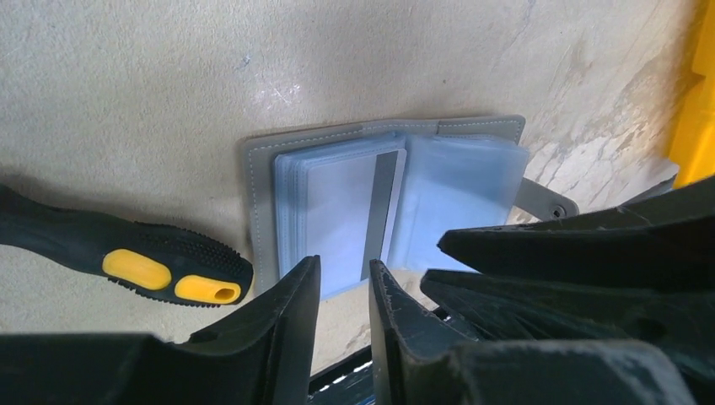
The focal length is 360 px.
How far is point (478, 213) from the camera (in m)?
0.206
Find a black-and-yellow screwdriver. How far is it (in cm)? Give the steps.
Location: (167, 261)
Edges: (114, 281), (128, 221)
Apparent span = sqrt((128 - 114)^2 + (281 - 221)^2) = 62 px
True span: about 2.3 cm
Distance = focal length * true span / apparent span = 360 * 2.3 / 62 = 13.4 cm
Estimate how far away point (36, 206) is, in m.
0.118
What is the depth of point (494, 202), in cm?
20.2
